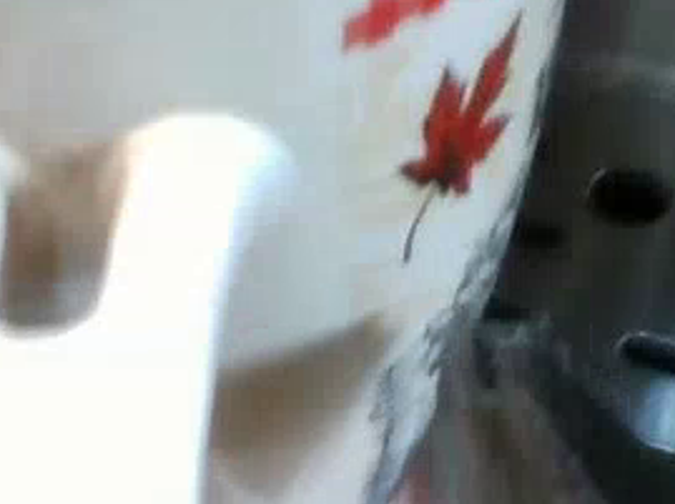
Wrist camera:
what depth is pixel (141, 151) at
Around 11.1 cm
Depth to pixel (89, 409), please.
Around 9.5 cm
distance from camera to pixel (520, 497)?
Around 10.7 cm
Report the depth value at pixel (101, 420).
Around 9.5 cm
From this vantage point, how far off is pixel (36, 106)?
Around 11.0 cm
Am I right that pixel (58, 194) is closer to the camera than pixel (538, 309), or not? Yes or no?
Yes
